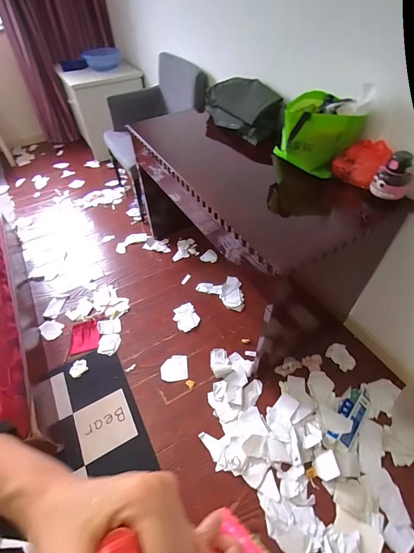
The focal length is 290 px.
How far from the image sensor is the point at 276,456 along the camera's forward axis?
3.559 feet

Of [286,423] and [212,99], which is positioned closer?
[286,423]

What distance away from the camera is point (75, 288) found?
1651 mm

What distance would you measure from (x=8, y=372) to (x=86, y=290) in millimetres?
696

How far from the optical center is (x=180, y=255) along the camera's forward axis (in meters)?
1.819

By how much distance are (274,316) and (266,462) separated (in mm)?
633

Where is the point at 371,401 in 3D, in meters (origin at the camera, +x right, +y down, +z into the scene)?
(0.679, 0.517, 1.200)

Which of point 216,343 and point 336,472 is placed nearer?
point 336,472

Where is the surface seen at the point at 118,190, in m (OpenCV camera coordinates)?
(-0.668, -0.653, 2.199)

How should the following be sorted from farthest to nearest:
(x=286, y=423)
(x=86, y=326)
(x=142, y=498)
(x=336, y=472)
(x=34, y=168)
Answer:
(x=34, y=168), (x=86, y=326), (x=286, y=423), (x=336, y=472), (x=142, y=498)

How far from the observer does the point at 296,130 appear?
987mm

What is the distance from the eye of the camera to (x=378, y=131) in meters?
1.021

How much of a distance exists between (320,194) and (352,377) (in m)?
0.803

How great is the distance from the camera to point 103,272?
5.663 ft

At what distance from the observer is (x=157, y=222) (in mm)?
1950

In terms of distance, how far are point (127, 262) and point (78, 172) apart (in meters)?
1.160

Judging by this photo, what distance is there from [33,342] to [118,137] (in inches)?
53.81

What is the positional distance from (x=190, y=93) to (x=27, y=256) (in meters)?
1.534

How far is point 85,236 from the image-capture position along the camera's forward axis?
1921mm

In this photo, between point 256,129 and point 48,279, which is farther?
point 48,279

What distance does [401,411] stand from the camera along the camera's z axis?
3.846 ft

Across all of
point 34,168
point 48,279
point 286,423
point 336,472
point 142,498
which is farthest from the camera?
point 34,168

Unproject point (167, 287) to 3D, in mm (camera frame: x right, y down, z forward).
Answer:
(-227, 63, 1648)
